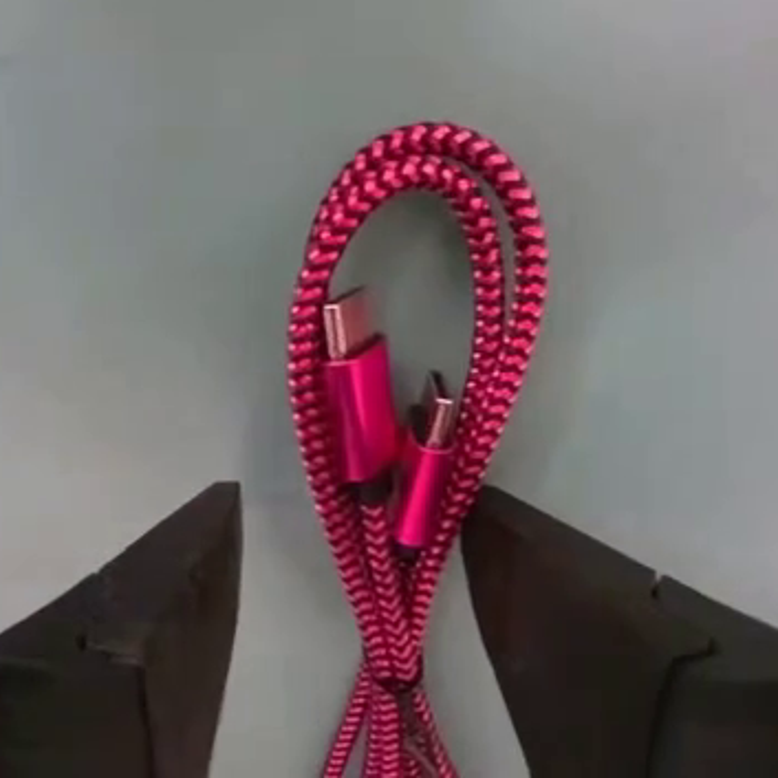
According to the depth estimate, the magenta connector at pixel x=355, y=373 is 9 cm from the camera.
